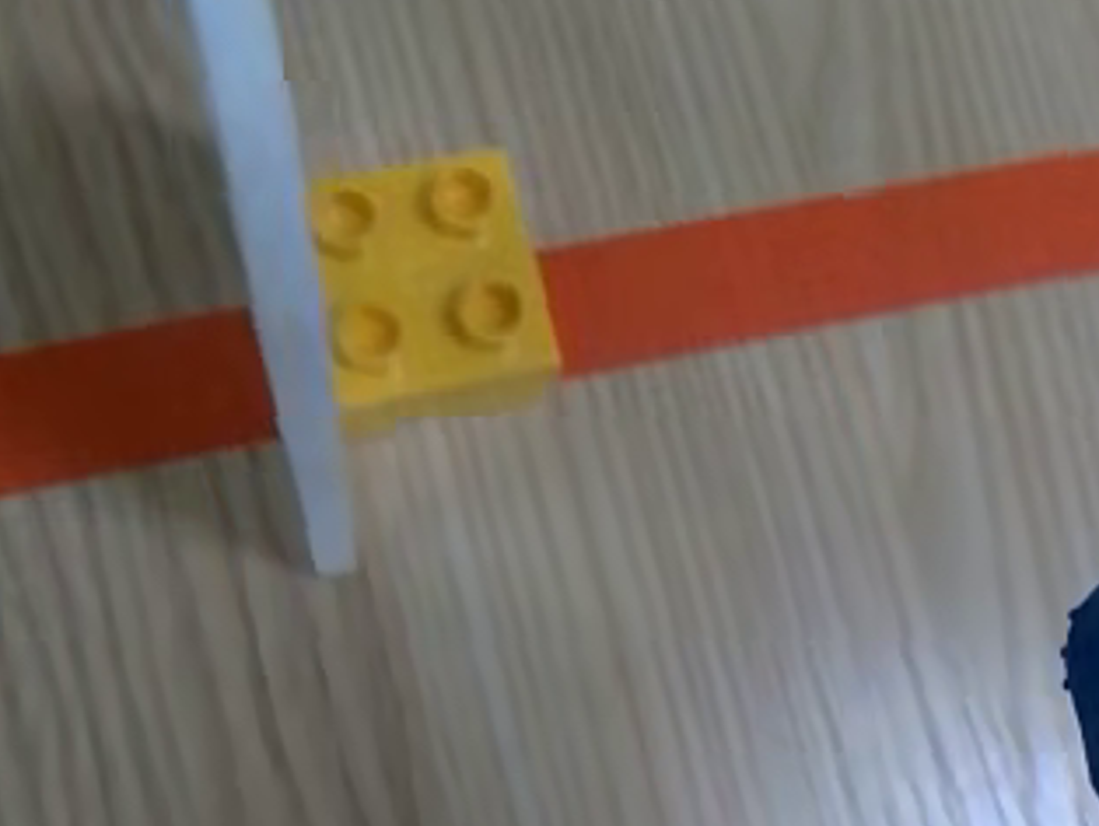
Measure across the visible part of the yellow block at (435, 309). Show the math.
Physical span ≈ 3.3 cm
Edges: (411, 167), (454, 415)
Span in the image = √((454 - 411)² + (415 - 167)²) = 252 px
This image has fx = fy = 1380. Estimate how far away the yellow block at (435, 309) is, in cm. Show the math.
Depth = focal length · physical span / span in the image = 1380 · 3.3 / 252 = 18.1 cm
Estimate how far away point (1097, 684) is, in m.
0.107
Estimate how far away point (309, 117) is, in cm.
20.3
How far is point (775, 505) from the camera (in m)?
0.205
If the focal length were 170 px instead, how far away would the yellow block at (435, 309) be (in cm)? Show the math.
Depth = focal length · physical span / span in the image = 170 · 3.3 / 252 = 2.2 cm
